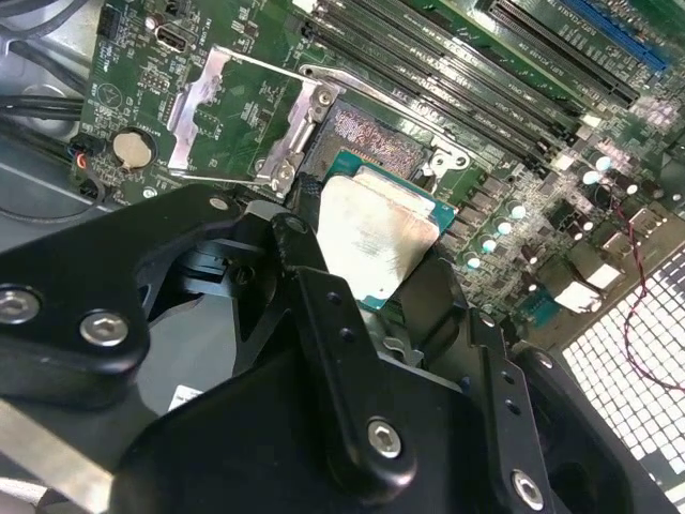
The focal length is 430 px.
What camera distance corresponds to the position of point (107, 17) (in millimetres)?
193

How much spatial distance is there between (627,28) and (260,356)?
0.202 metres

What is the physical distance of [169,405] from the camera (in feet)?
0.574

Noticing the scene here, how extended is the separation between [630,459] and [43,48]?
0.290 metres

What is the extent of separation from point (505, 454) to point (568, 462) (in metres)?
0.034

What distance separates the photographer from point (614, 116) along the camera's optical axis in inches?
8.54

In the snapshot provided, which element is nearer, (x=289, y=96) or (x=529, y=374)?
(x=529, y=374)

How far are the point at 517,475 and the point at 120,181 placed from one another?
9.62 inches

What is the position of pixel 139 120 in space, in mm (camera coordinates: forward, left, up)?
(221, 105, 71)

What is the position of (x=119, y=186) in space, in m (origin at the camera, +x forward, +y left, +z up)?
(0.243, 0.127, 0.039)

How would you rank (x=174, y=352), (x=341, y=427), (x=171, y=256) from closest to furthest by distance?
(x=341, y=427) < (x=171, y=256) < (x=174, y=352)

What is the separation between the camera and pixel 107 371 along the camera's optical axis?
5.6 centimetres

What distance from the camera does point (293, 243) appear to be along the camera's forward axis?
0.103 metres

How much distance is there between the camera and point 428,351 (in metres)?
0.125

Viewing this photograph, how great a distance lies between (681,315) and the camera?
20.7cm

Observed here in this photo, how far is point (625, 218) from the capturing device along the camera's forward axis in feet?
0.777

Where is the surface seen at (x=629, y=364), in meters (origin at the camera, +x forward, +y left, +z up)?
(0.220, -0.151, -0.057)

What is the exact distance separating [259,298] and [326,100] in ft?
0.446

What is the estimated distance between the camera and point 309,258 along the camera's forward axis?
0.100 m

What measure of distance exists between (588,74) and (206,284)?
201 millimetres

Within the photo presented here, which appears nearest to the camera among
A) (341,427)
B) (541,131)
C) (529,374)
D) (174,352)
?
(341,427)

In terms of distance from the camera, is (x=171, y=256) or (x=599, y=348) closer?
(x=171, y=256)

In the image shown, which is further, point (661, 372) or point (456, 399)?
point (661, 372)
